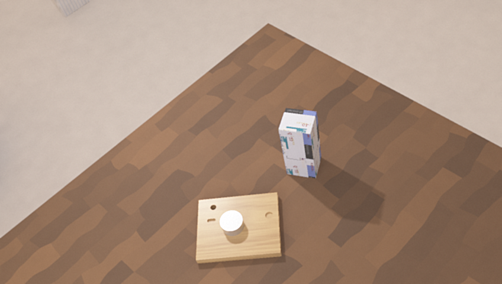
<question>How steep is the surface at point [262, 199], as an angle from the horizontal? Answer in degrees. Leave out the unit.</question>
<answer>0</answer>
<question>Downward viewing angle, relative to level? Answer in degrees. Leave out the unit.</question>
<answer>52</answer>
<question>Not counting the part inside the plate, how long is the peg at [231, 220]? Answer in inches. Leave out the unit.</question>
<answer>0.8</answer>
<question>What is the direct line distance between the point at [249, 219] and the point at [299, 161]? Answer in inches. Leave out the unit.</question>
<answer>5.9</answer>
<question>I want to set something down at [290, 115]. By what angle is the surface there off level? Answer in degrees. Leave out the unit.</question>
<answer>0</answer>
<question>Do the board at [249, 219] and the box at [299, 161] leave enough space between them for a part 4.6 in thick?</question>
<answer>no</answer>
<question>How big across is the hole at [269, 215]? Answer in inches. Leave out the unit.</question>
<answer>0.6</answer>
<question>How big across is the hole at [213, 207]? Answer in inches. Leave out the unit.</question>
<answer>0.5</answer>
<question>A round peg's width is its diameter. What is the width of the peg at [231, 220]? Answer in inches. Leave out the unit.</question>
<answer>1.7</answer>
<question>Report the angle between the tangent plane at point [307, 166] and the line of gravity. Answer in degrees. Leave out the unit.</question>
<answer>0</answer>
